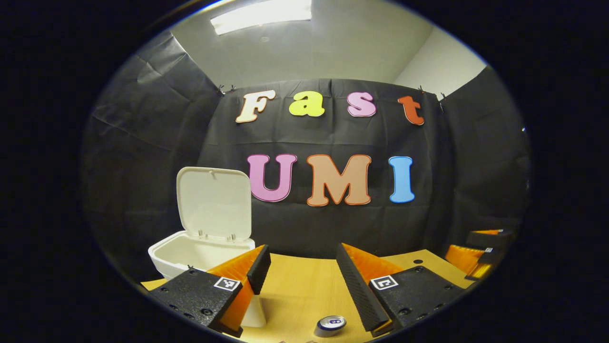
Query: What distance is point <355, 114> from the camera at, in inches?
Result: 31.5 inches
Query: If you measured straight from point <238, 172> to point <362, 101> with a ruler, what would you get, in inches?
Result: 34.3 inches
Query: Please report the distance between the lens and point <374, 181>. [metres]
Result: 0.730 metres
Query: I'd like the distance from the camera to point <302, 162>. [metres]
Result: 0.815 metres
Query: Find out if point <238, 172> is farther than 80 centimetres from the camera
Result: No
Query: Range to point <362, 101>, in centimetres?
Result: 80.1 centimetres
